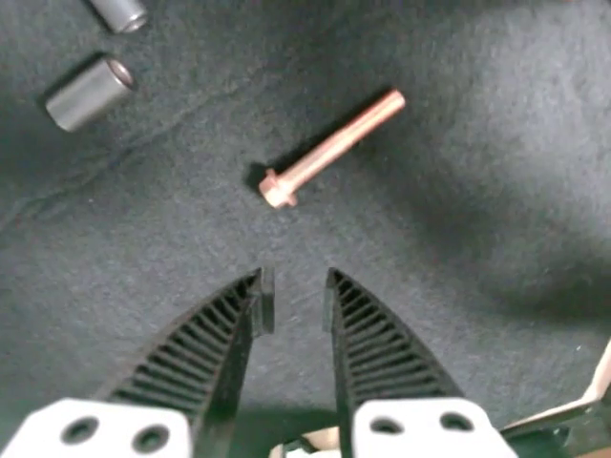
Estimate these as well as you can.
The spot at pixel (155, 178) sits 0.20 m from the camera.
The spot at pixel (235, 135) sits 0.19 m from the camera.
Measured from the camera, the farther of the spot at pixel (269, 403) and the spot at pixel (514, 254) is the spot at pixel (269, 403).
The 3D distance between the spot at pixel (18, 231) and the spot at pixel (212, 284) comes to 0.10 m.
